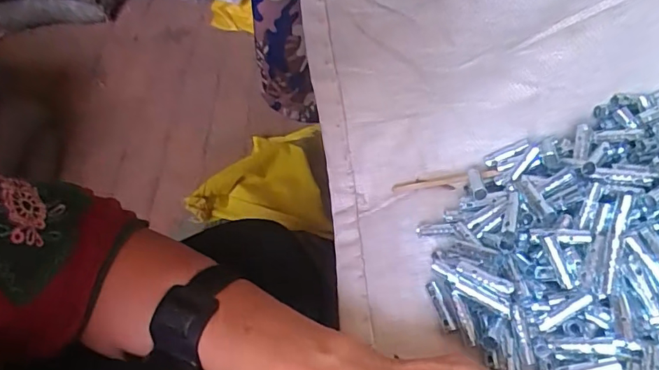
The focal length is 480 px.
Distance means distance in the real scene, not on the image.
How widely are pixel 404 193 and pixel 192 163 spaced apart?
117.1 cm

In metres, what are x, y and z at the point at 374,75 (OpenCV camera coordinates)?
(0.035, -0.085, 0.374)

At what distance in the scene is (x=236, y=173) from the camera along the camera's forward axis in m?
0.985

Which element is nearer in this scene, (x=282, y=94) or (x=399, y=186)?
(x=399, y=186)

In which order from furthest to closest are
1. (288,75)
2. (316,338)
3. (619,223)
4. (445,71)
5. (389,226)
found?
1. (288,75)
2. (389,226)
3. (445,71)
4. (619,223)
5. (316,338)

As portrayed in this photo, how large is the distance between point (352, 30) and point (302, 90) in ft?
0.565

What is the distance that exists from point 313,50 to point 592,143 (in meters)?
0.227

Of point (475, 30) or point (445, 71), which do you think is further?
point (445, 71)

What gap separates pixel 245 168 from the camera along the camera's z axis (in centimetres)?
101.8

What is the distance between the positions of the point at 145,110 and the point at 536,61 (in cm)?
141.6

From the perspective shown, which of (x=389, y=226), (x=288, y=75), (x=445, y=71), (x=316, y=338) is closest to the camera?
(x=316, y=338)

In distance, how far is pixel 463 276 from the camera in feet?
1.088

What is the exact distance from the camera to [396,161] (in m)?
0.424

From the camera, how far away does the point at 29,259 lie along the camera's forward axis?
0.289 metres

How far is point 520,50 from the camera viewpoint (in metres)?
0.340

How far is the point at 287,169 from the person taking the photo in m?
1.051

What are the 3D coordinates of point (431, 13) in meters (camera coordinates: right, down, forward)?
(0.067, -0.113, 0.318)

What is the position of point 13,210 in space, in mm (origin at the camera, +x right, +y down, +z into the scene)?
(-186, 15, 290)

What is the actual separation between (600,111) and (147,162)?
138.8 centimetres

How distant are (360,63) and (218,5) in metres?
1.719

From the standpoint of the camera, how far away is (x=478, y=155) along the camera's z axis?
422mm

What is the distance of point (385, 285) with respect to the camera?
14.37 inches

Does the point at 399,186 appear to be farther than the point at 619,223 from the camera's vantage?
Yes
